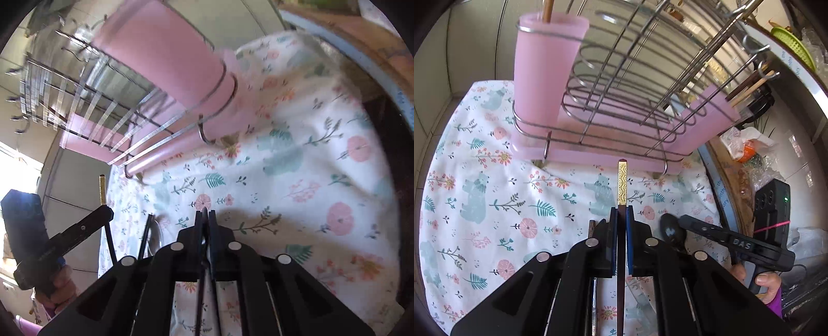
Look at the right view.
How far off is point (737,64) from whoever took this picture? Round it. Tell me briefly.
From where the picture was taken, point (737,64) is about 0.54 meters away.

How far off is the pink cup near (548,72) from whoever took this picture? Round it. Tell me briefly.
From where the picture was taken, the pink cup near (548,72) is about 0.10 meters away.

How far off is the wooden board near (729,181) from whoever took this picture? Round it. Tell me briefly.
From where the picture was taken, the wooden board near (729,181) is about 0.35 meters away.

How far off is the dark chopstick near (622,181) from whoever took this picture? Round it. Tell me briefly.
From where the picture was taken, the dark chopstick near (622,181) is about 0.12 meters away.

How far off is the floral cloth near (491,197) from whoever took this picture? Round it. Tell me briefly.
From where the picture was taken, the floral cloth near (491,197) is about 0.14 meters away.

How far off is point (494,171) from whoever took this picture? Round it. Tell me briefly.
From where the picture was taken, point (494,171) is about 0.15 meters away.

